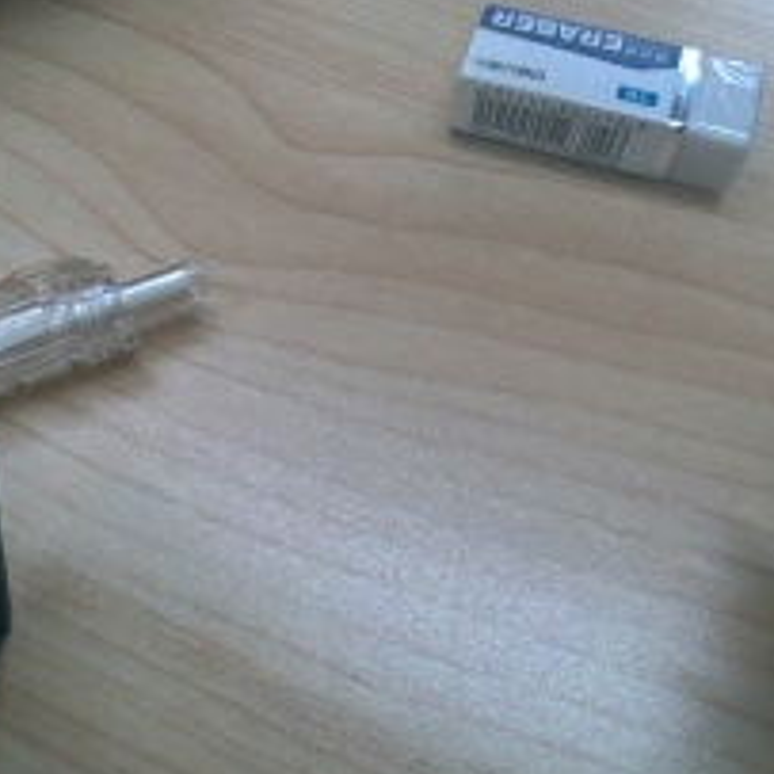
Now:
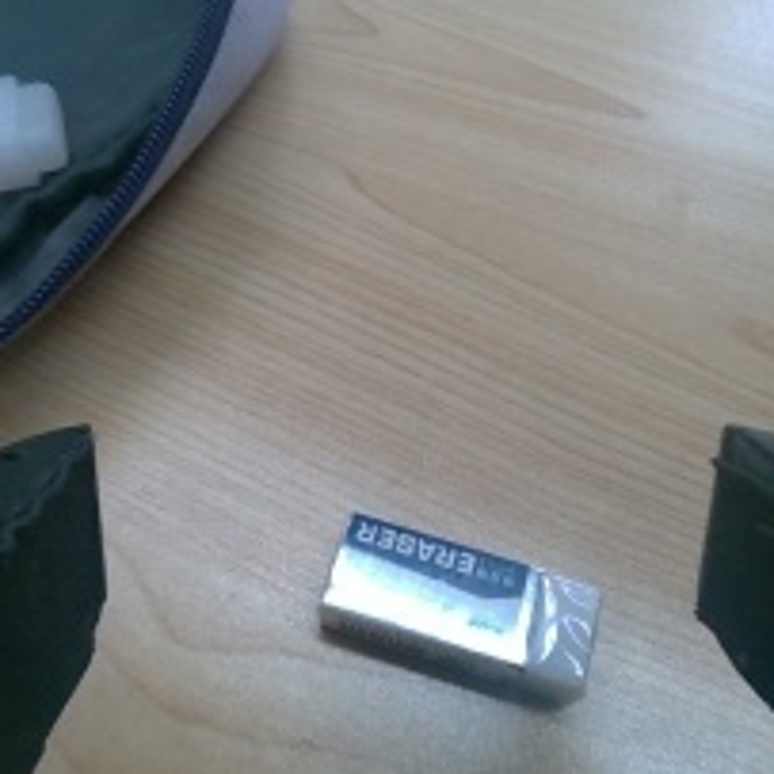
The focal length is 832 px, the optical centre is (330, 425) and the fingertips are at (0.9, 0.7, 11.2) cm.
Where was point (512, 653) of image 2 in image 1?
[668, 118]
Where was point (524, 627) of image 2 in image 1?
[679, 96]
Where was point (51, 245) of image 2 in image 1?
out of view
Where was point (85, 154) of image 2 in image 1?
out of view
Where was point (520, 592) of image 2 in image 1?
[674, 66]
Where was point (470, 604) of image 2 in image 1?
[620, 76]
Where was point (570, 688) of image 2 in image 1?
[732, 150]
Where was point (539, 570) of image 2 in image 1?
[693, 49]
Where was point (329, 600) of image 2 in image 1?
[466, 74]
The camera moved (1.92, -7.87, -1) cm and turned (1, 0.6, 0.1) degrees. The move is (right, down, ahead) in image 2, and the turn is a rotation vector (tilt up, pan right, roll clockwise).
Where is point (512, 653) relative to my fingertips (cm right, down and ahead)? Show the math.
In image 1: (668, 118)
Lens distortion: small
With the camera's turn undone = (668, 118) rotated by (-1, -0.6, -0.1) degrees = (655, 135)
Shift in y = 135 - 653 = -518 px
Pixels from centre = 135 - 425 = -290 px
Depth = (focal length · move down - pixels from centre · move ahead) / shift = (832 · (-7.87) - (-290) · (-1)) / (-518) = (-6547.84 - 290) / (-518) = -6837.84 / (-518) = 13.2 cm
Right of the camera = (x - centre x) · depth / focal length = (512 - 330) · 13.2 / 832 = 2.9 cm
Down from the camera = (y - centre y) · depth / focal length = (653 - 425) · 13.2 / 832 = 3.6 cm
From the fingertips = (right, down, depth) - fingertips = (2.9, 3.6, 13.2) - (0.9, 0.7, 11.2) = (2.0, 2.9, 2.0) cm
Is that point where the fingertips would close? no
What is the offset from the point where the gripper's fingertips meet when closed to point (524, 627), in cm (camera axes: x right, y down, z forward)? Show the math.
In image 1: (679, 96)
Lens distortion: small
With the camera's turn undone = (679, 96) rotated by (-1, -0.6, -0.1) degrees = (666, 113)
Shift in y = 113 - 627 = -514 px
Pixels from centre = 113 - 425 = -312 px
Depth = (focal length · move down - pixels from centre · move ahead) / shift = (832 · (-7.87) - (-312) · (-1)) / (-514) = (-6547.84 - 312) / (-514) = -6859.84 / (-514) = 13.3 cm
Right of the camera = (x - centre x) · depth / focal length = (524 - 330) · 13.3 / 832 = 3.1 cm
Down from the camera = (y - centre y) · depth / focal length = (627 - 425) · 13.3 / 832 = 3.2 cm
From the fingertips = (right, down, depth) - fingertips = (3.1, 3.2, 13.3) - (0.9, 0.7, 11.2) = (2.2, 2.5, 2.1) cm
Is that point where the fingertips would close? no
